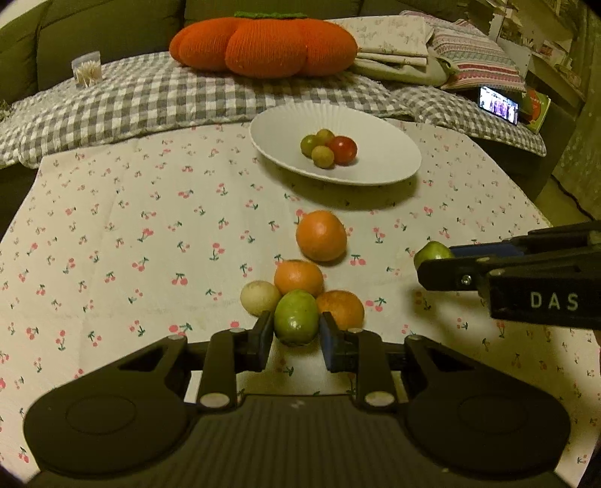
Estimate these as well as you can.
[request] Which has the lower depth value, the red tomato at (344, 149) or the lit phone at (498, 105)?
[reply] the red tomato
[request] Which one is less deep in the scene, the point at (98, 137) or the cherry-print cloth at (150, 244)?
[reply] the cherry-print cloth at (150, 244)
[request] Need depth of the orange pumpkin cushion at (262, 43) from the camera.
[reply] about 33.4 cm
[request] closer to camera: the pale fruit at (259, 297) or the white plate at (390, 161)?
[reply] the pale fruit
[request] distance camera the green fruit at (296, 317)
[reply] about 14.7 cm
[request] ok so the point at (274, 365) and the checked blanket at (150, 98), which one is further away from the camera in this shot
[reply] the checked blanket at (150, 98)
[request] Checking: how far is the point at (132, 286) from my camera right now?
[reply] about 20.2 cm
